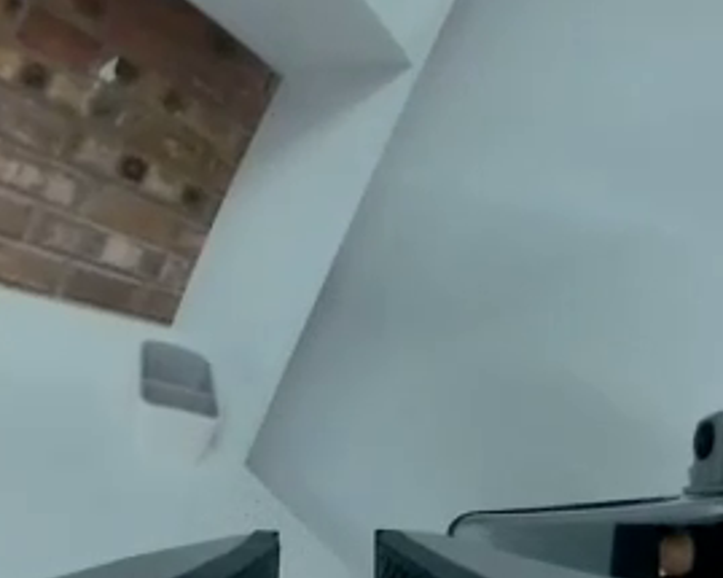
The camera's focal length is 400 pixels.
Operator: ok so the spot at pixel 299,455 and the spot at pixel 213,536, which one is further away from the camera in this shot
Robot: the spot at pixel 299,455
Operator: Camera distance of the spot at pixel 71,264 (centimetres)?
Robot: 49.0 centimetres
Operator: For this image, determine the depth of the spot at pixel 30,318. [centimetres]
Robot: 39.6 centimetres
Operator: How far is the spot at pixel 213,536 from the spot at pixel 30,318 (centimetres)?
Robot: 33.9 centimetres
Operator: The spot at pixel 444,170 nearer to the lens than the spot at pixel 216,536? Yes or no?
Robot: no
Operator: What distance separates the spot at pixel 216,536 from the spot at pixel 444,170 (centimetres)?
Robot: 69.7 centimetres
